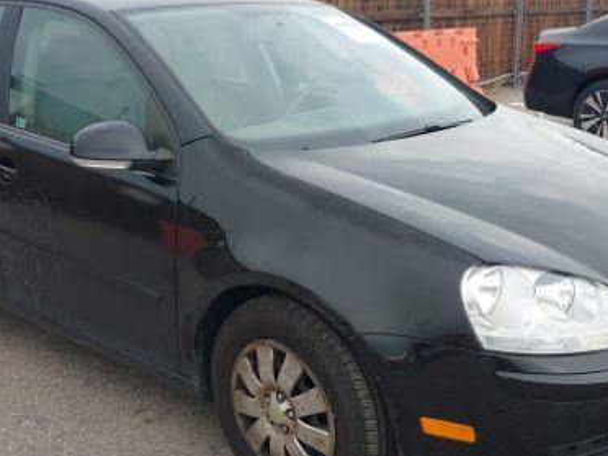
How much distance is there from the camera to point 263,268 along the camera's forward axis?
8.51 feet

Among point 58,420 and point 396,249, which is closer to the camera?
point 396,249

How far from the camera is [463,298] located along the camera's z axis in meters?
2.32

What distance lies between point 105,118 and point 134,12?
0.43 m

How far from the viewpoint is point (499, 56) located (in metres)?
14.9

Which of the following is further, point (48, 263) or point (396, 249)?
point (48, 263)

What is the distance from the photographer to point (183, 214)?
9.38 ft

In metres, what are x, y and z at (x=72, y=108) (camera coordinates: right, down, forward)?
(-0.87, -0.45, 3.32)

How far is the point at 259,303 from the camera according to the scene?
8.73 ft

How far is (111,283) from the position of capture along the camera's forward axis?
10.4 feet

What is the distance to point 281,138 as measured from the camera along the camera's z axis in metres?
3.00

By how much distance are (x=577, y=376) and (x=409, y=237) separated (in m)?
0.57

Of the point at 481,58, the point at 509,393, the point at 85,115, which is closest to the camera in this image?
the point at 509,393

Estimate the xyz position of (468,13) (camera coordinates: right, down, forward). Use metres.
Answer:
(2.53, -3.30, 13.89)

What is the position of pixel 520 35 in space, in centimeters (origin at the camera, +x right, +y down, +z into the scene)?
(364, -324, 1515)

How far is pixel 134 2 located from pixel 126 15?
0.17 metres

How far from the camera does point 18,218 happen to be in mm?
3513

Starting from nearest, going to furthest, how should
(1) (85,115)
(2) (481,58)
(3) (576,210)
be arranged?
(3) (576,210) → (1) (85,115) → (2) (481,58)

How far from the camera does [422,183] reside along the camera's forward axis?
2760mm

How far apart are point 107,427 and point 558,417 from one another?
1777 mm

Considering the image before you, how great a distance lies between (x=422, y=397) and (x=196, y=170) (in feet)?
3.43

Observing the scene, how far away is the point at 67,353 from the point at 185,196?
4.96 feet

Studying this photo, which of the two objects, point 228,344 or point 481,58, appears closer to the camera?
point 228,344
